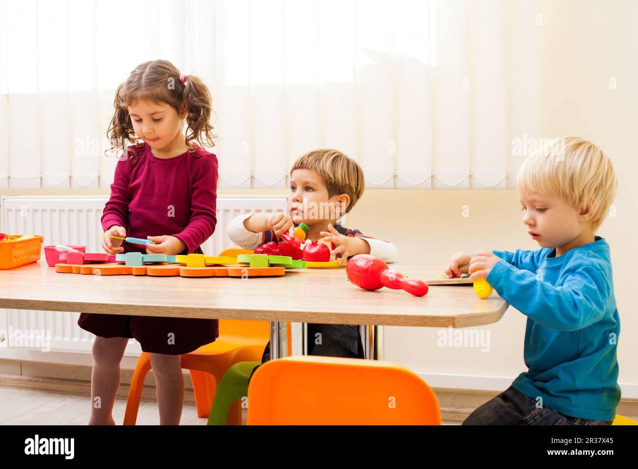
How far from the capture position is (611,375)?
3.42 ft

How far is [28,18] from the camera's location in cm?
231

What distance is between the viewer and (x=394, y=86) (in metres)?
2.03

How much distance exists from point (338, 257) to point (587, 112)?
3.57 ft

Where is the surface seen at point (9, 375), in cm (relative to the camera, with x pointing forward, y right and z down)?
(253, -134, 61)

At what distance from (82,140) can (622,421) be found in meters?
2.04

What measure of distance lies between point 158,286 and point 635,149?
1.67 m

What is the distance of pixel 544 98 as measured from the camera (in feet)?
6.62

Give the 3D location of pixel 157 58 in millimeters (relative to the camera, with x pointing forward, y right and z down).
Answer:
(2184, -602, -657)

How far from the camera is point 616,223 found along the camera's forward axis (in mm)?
1994

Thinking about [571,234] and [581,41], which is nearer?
[571,234]

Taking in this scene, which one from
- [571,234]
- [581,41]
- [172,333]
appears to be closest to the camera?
[571,234]

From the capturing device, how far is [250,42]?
6.91 ft

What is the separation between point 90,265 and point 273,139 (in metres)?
0.99

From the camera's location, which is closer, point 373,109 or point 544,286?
point 544,286

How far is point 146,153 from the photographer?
169cm

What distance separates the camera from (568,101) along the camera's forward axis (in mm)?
2000

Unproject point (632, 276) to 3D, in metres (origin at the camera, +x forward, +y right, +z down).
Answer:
(2.00, 1.07, 0.14)

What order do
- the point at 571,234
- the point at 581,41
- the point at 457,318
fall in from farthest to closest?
the point at 581,41 > the point at 571,234 > the point at 457,318

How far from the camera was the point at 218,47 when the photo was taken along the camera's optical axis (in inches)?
84.3

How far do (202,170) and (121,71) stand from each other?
0.85 meters

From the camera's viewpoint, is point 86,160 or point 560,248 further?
point 86,160

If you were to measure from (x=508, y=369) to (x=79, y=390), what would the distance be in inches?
66.8
